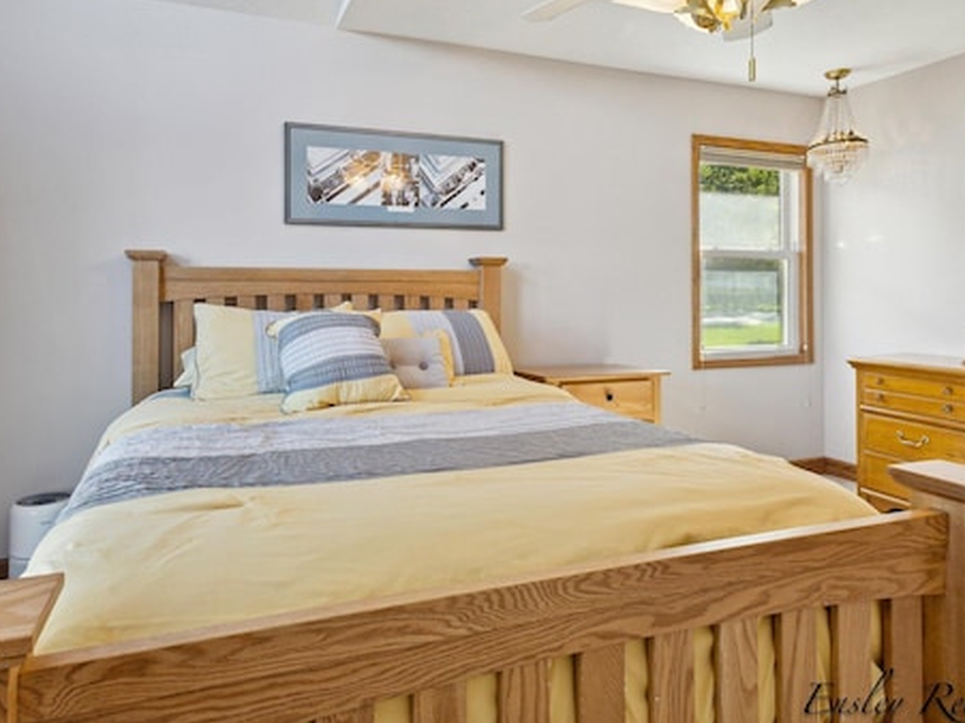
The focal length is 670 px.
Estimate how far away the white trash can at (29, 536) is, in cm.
242.0
